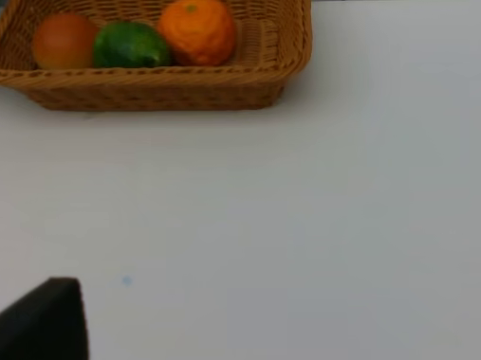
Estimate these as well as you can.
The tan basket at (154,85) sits 40.3 cm from the gripper's fingertips.
